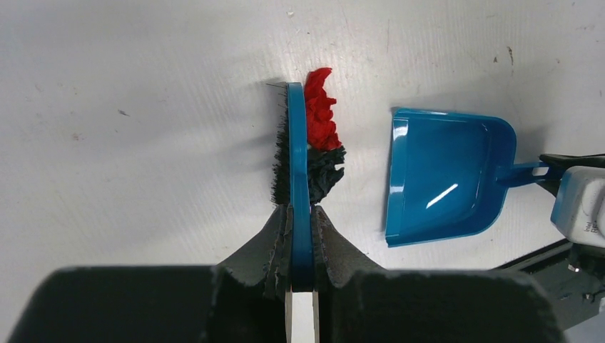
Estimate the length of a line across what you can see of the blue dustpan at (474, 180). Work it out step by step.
Physical size ≈ 11.7 cm
Endpoints: (471, 234), (479, 116)
Size in pixels = √((479 − 471)² + (234 − 116)²) = 118 px
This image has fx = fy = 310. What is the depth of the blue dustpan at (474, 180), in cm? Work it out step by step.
Depth = focal length × physical size ÷ size in pixels = 310 × 11.7 ÷ 118 = 30.7 cm
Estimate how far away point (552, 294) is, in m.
0.413
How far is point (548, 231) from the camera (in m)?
0.367
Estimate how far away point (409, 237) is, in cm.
30.4
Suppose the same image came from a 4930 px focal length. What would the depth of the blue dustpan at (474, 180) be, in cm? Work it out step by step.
Depth = focal length × physical size ÷ size in pixels = 4930 × 11.7 ÷ 118 = 488.8 cm
